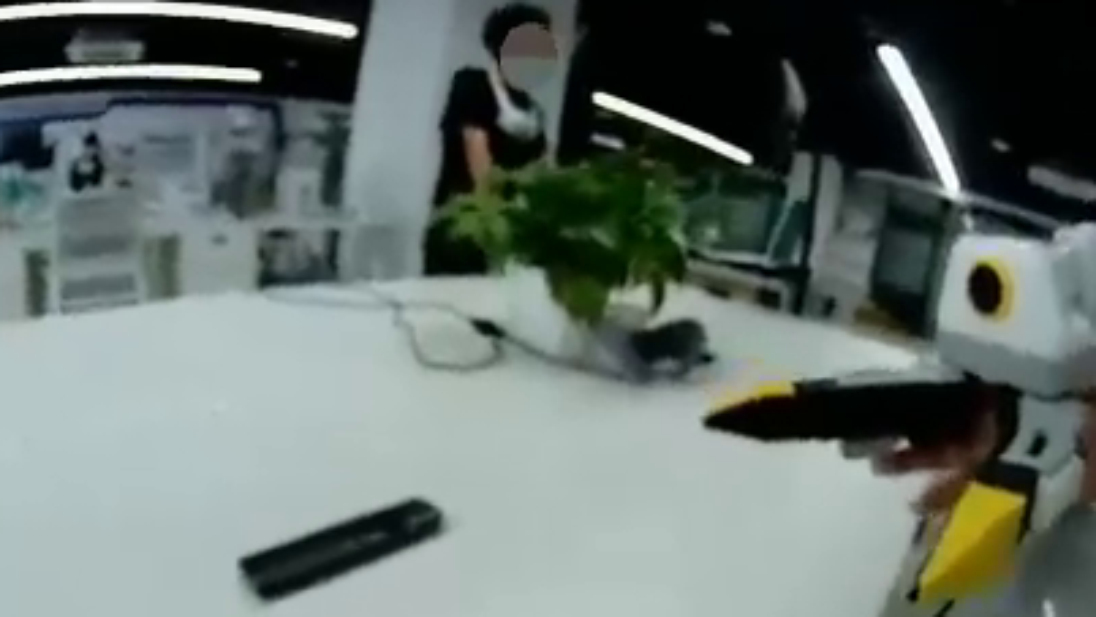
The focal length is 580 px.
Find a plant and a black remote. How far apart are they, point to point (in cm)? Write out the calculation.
Plant: pixel (599, 224), depth ≈ 73.1 cm
Black remote: pixel (284, 569), depth ≈ 31.6 cm
Gap in the image plane ≈ 38.8 cm
Depth gap = 73.1 − 31.6 = 41.5 cm
Total distance = √(gap in the image plane² + depth gap²) = √(38.8² + 41.5²) = 56.8 cm
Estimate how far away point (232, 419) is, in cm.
51.5
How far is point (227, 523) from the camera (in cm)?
36.0
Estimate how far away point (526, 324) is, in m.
0.90
